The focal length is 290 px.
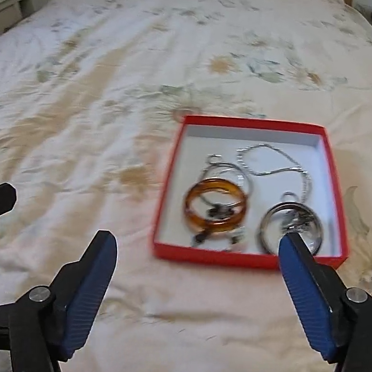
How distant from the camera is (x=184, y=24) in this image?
80.8 cm

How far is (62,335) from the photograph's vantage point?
6.7 cm

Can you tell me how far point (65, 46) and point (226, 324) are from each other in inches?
32.69

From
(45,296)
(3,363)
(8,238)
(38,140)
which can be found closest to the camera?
(45,296)

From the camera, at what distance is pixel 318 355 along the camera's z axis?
0.220 m

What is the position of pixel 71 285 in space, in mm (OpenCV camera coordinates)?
(-36, 32, 84)

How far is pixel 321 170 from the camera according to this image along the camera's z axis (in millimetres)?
372

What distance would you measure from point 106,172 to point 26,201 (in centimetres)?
12.8

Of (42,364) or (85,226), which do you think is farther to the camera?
(85,226)

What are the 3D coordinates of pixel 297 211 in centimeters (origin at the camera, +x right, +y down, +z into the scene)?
(13.0, 3.2, 32.7)

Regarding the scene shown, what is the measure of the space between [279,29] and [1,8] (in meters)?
1.893

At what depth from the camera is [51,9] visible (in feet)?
3.924

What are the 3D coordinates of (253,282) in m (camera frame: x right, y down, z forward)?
(0.067, 0.100, 0.285)

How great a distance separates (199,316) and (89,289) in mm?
201

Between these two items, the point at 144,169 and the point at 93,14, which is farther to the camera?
the point at 93,14

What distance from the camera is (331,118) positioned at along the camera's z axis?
1.444ft

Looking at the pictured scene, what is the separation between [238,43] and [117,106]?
1.269ft

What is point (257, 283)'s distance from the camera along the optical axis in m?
0.283

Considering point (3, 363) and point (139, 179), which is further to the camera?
point (139, 179)

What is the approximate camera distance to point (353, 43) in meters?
0.716

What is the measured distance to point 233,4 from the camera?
0.980 metres

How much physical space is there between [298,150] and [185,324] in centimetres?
28.4

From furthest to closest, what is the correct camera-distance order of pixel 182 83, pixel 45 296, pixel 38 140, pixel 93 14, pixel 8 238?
pixel 93 14
pixel 182 83
pixel 38 140
pixel 8 238
pixel 45 296
